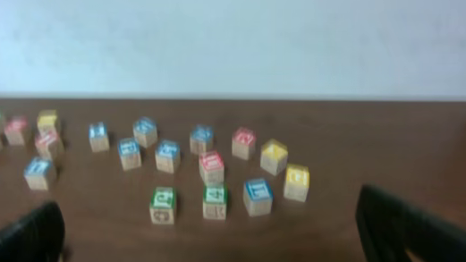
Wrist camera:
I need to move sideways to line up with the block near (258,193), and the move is 7.4 cm right.
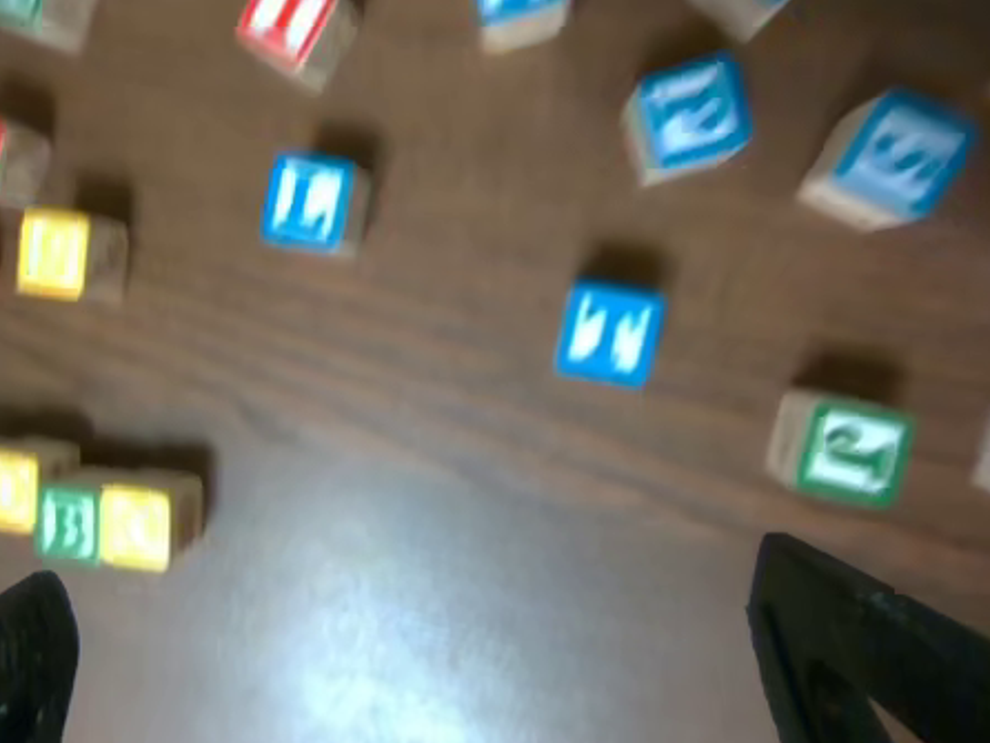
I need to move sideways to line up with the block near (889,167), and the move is 15.4 cm right.
